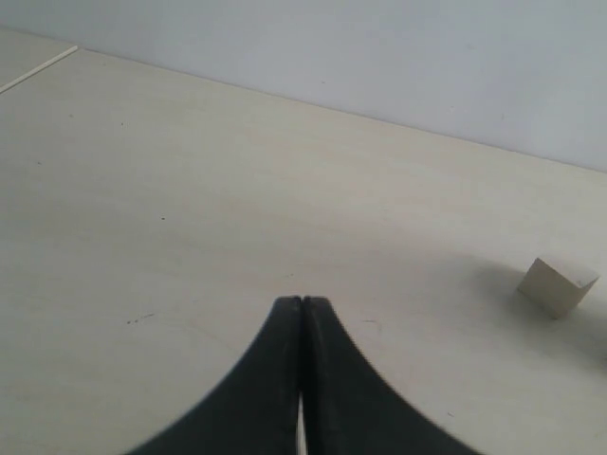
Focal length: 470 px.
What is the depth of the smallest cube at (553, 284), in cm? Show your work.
Actual size ≈ 4.5 cm
Edge pixels: (538, 305), (571, 263)
Apparent size = sqrt((571 - 538)^2 + (305 - 263)^2) = 53 px
Depth = focal length * actual size / apparent size = 470 * 4.5 / 53 = 39.9 cm
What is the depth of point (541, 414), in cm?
32.2
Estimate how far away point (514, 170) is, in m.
0.620
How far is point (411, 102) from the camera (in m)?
0.650
